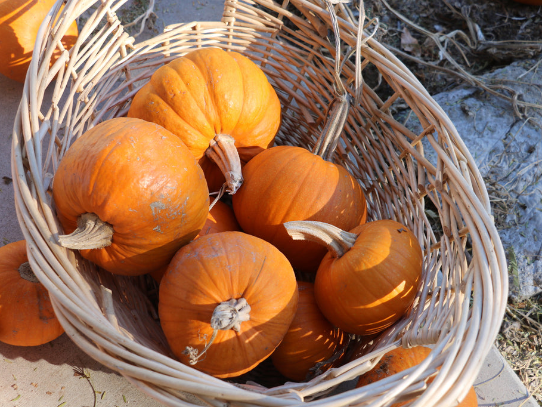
The real-world width of the orange pumpkin near 129,196 is close to 15.1 centimeters.
In reality, the pumpkin stem near 322,235 is 2.2 centimeters wide.
